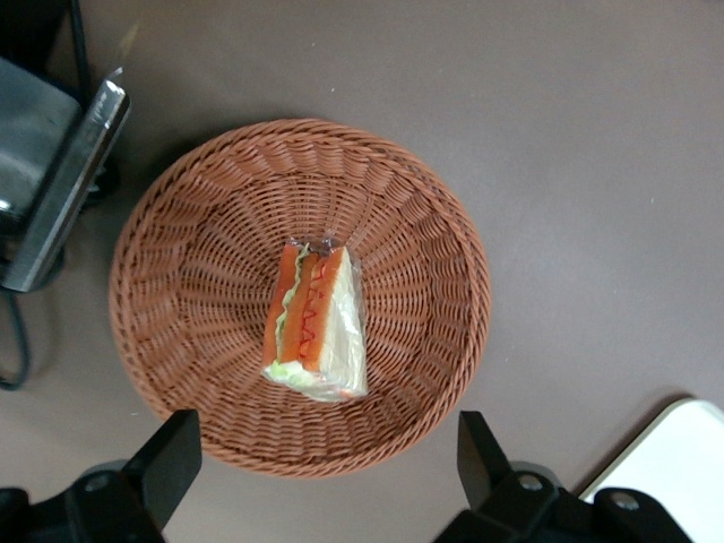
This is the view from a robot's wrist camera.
Q: Horizontally in the image, which side of the gripper is the basket at (x=201, y=240) on?
A: left
Q: Which horizontal direction does the basket at (x=201, y=240) take toward the sandwich in this image, right or left?
A: right
Q: If the robot picked up the basket at (x=201, y=240) and carried it over to the sandwich, would it move up or down in the image?
A: down
